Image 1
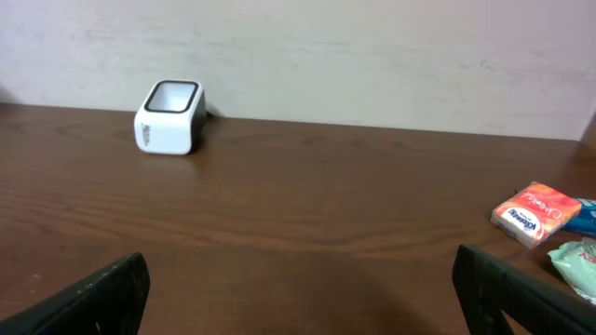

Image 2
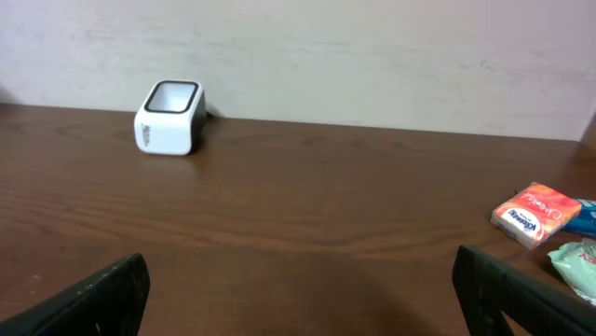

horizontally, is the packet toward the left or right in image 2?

right

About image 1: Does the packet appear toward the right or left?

right

